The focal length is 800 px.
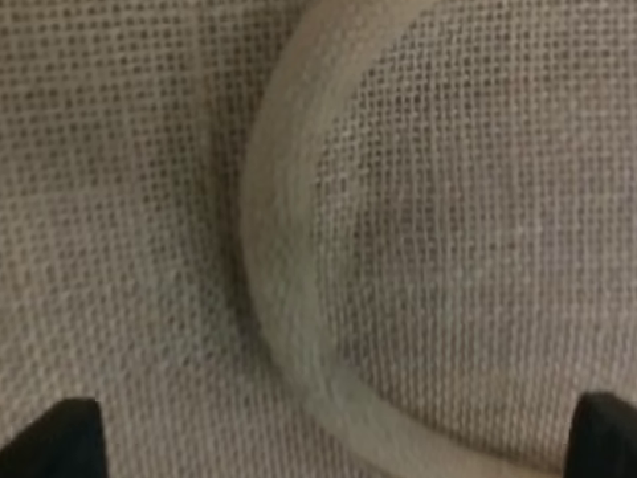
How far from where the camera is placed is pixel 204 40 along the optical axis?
0.136m

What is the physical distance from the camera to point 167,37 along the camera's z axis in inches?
5.32

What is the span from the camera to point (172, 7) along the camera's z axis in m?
0.134

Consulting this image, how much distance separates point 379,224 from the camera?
150mm
